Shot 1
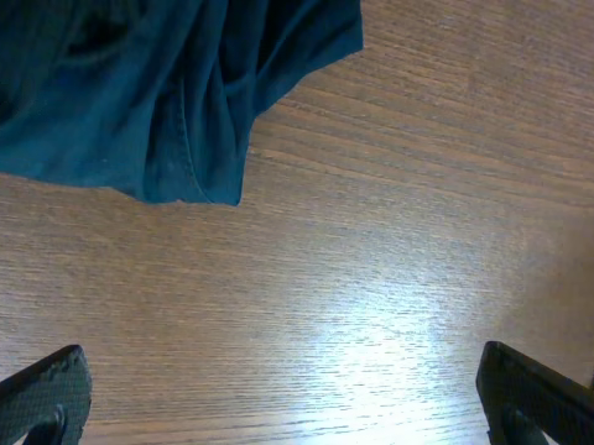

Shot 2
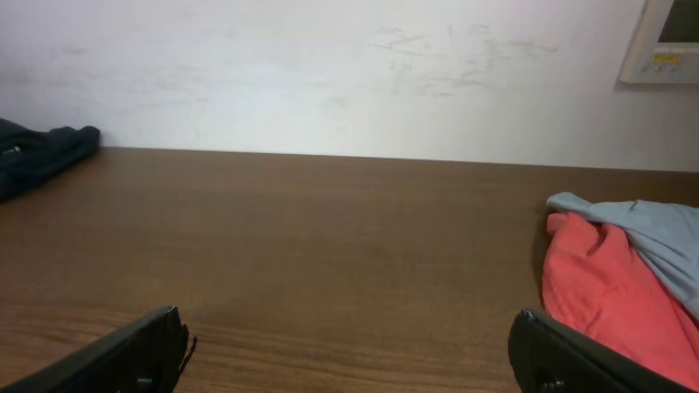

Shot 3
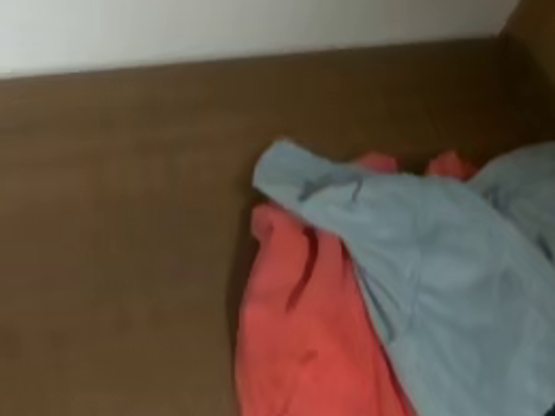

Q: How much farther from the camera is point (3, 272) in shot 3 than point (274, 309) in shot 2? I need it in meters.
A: 0.191
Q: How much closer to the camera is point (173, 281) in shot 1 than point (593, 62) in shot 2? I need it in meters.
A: 0.332
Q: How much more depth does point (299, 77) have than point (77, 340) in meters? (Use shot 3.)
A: 0.193
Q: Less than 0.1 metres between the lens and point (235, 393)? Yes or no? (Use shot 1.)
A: no
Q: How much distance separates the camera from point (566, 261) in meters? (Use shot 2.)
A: 0.342
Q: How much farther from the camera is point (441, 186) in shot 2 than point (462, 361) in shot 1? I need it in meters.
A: 0.280
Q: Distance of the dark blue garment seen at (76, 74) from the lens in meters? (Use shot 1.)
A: 0.116
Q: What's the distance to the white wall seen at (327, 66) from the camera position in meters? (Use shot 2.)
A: 0.565
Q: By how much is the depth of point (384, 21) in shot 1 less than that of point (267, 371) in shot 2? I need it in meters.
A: 0.094
